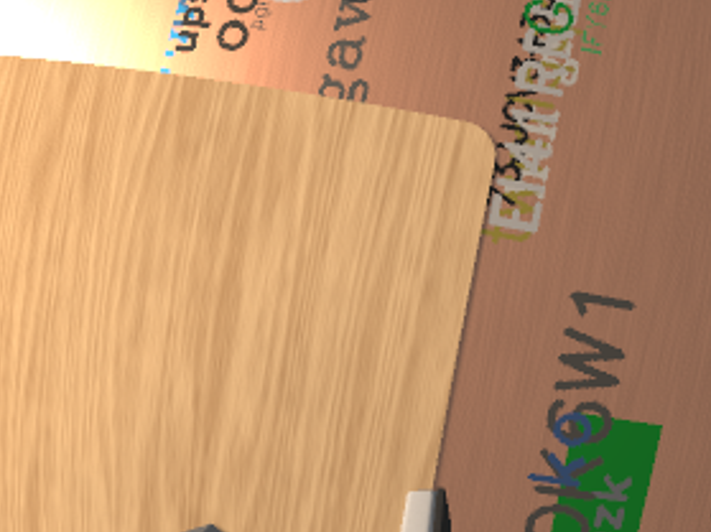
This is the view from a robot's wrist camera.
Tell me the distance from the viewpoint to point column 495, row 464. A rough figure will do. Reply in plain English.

Point column 495, row 464 is at a depth of 24 cm.

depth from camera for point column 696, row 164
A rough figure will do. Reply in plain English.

The range from the camera to point column 696, row 164 is 22 cm.

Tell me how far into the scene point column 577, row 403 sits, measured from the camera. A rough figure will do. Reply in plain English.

Point column 577, row 403 has a depth from the camera of 23 cm.

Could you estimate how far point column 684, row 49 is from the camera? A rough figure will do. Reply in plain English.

The depth of point column 684, row 49 is 22 cm.

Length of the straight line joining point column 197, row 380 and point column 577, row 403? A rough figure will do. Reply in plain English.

Point column 197, row 380 and point column 577, row 403 sit about 14 cm from each other.

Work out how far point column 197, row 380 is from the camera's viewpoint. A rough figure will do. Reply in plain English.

Measured from the camera, point column 197, row 380 is 25 cm away.

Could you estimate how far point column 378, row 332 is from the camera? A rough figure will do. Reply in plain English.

The distance from the camera to point column 378, row 332 comes out to 24 cm.

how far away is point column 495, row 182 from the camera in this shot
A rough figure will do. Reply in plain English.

By my estimate, point column 495, row 182 is 23 cm from the camera.

